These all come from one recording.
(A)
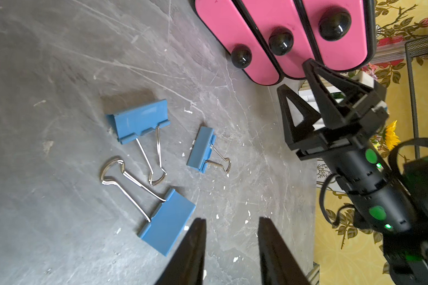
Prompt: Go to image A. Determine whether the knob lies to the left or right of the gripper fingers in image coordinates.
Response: Right.

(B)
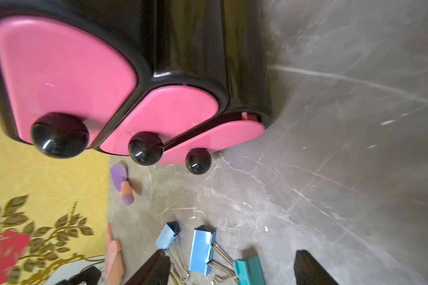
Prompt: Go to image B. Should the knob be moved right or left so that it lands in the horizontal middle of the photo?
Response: Right.

